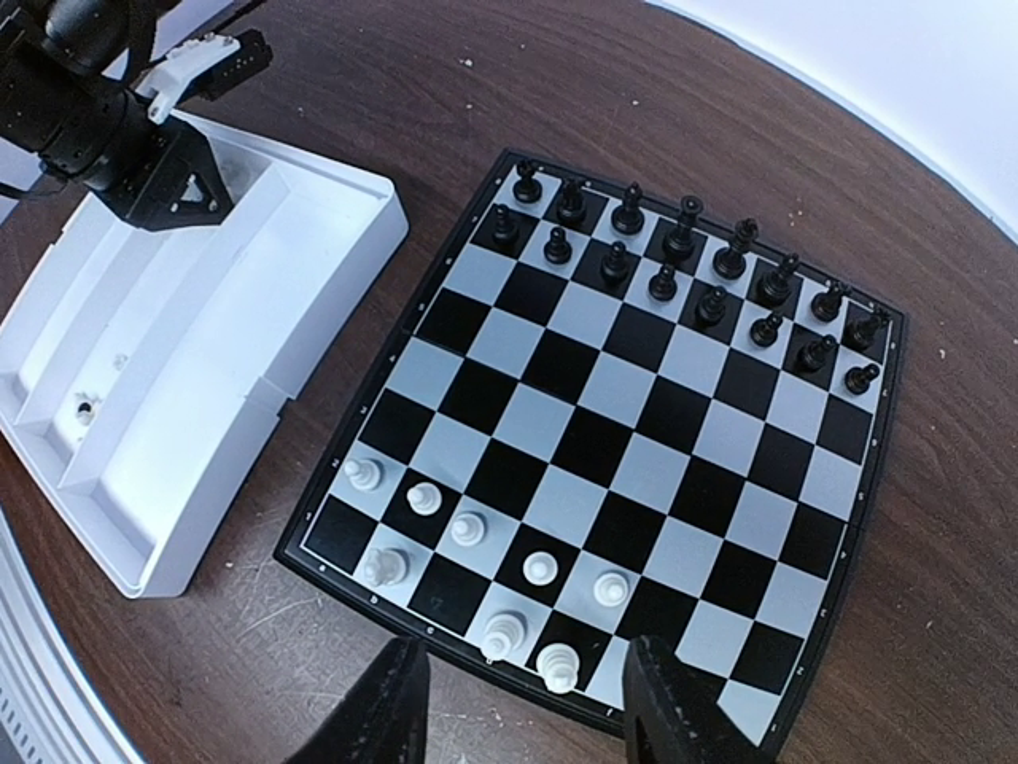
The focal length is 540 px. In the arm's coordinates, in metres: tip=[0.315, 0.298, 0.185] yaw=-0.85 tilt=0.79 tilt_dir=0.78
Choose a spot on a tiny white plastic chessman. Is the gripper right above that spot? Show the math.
Tiny white plastic chessman: at (557, 661)
Where the gripper would land: (546, 615)
Error right in the image ≈ 0.005 m
Error up in the image ≈ -0.022 m
Image right, in the arm's axes = (cos(yaw), sin(yaw)) = (cos(-0.85), sin(-0.85)) = (0.660, -0.751)
Image up, in the arm's axes = (-sin(yaw), cos(yaw)) = (0.751, 0.660)
Move = error right × image right + error up × image up = 0.005 × (0.660, -0.751) + (-0.022) × (0.751, 0.660) = (-0.013, -0.018) m
Goal = tip + move = (0.315, 0.298) + (-0.013, -0.018) = (0.302, 0.280) m
Length of the move = √((-0.013)² + (-0.018)²) = 0.022 m
Lined up (within 0.02 m)? 0.022 ≥ 0.02, so no
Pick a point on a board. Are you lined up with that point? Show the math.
Board: at (624, 436)
Where the gripper would land: (546, 615)
Error right in the image ≈ 0.040 m
Error up in the image ≈ 0.085 m
Image right, in the arm's axes = (cos(yaw), sin(yaw)) = (cos(-0.85), sin(-0.85)) = (0.660, -0.751)
Image up, in the arm's axes = (-sin(yaw), cos(yaw)) = (0.751, 0.660)
Move = error right × image right + error up × image up = 0.040 × (0.660, -0.751) + 0.085 × (0.751, 0.660) = (0.090, 0.026) m
Goal = tip + move = (0.315, 0.298) + (0.090, 0.026) = (0.405, 0.324) m
Length of the move = √(0.090² + 0.026²) = 0.094 m
Lined up (within 0.02 m)? 0.094 ≥ 0.02, so no
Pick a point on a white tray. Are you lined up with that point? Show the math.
White tray: at (185, 333)
Where the gripper would land: (546, 615)
Error right in the image ≈ -0.236 m
Error up in the image ≈ 0.162 m
Image right, in the arm's axes = (cos(yaw), sin(yaw)) = (cos(-0.85), sin(-0.85)) = (0.660, -0.751)
Image up, in the arm's axes = (-sin(yaw), cos(yaw)) = (0.751, 0.660)
Move = error right × image right + error up × image up = -0.236 × (0.660, -0.751) + 0.162 × (0.751, 0.660) = (-0.034, 0.284) m
Goal = tip + move = (0.315, 0.298) + (-0.034, 0.284) = (0.281, 0.582) m
Length of the move = √((-0.034)² + 0.284²) = 0.286 m
Lined up (within 0.02 m)? 0.286 ≥ 0.02, so no
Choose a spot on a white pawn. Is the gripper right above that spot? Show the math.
White pawn: at (361, 473)
Where the gripper would land: (546, 615)
Error right in the image ≈ -0.090 m
Error up in the image ≈ 0.069 m
Image right, in the arm's axes = (cos(yaw), sin(yaw)) = (cos(-0.85), sin(-0.85)) = (0.660, -0.751)
Image up, in the arm's axes = (-sin(yaw), cos(yaw)) = (0.751, 0.660)
Move = error right × image right + error up × image up = -0.090 × (0.660, -0.751) + 0.069 × (0.751, 0.660) = (-0.008, 0.113) m
Goal = tip + move = (0.315, 0.298) + (-0.008, 0.113) = (0.307, 0.411) m
Length of the move = √((-0.008)² + 0.113²) = 0.113 m
Lined up (within 0.02 m)? 0.113 ≥ 0.02, so no
